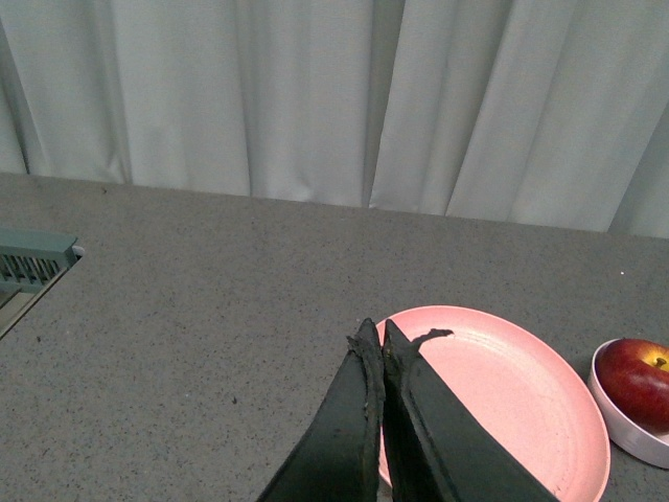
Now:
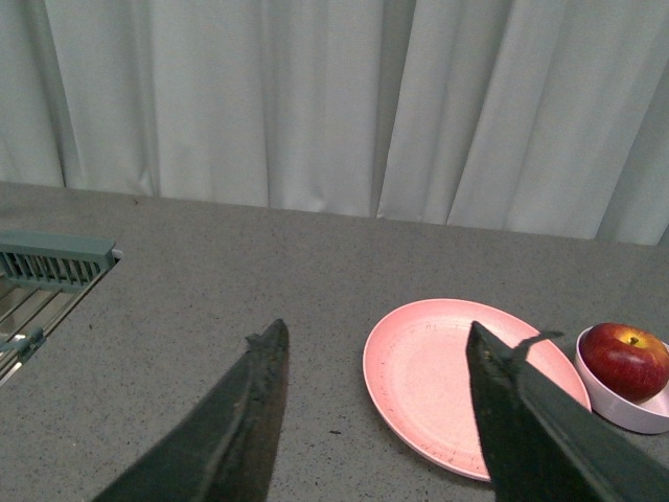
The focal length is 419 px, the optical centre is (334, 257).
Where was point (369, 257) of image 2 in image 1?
[359, 254]
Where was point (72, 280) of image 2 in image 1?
[31, 279]
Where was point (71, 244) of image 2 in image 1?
[27, 240]
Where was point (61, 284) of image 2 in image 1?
[19, 284]
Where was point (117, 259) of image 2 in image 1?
[79, 257]
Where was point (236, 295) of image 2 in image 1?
[208, 299]
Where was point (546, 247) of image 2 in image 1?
[554, 241]
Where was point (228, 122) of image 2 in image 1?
[202, 102]
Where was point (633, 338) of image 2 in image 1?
[660, 359]
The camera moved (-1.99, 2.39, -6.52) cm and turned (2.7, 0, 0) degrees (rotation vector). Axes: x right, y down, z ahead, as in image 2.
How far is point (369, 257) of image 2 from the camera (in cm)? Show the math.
Match in image 1: (359, 254)
Lens distortion: small
Without the rotation = (359, 254) rotated by (-2.7, 0, 0) degrees = (359, 274)
Parallax in y = 274 - 257 = 17 px
Pixels from centre = 274 - 257 = 17 px
Depth = (focal length * move down - pixels from centre * move ahead) / parallax = (419 * 2.39 - 17 * (-6.52)) / 17 = (1001.41 - (-110.84)) / 17 = 1112.25 / 17 = 65.4 cm
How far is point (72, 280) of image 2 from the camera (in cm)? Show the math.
Match in image 1: (31, 279)
Lens distortion: small
Without the rotation = (31, 279) rotated by (-2.7, 0, 0) degrees = (30, 299)
Parallax in x = 30 - 72 = -42 px
Pixels from centre = 30 - 334 = -304 px
Depth = (focal length * move right - pixels from centre * move ahead) / parallax = (419 * (-1.99) - (-304) * (-6.52)) / (-42) = (-833.81 - 1982.08) / (-42) = -2815.89 / (-42) = 67.0 cm
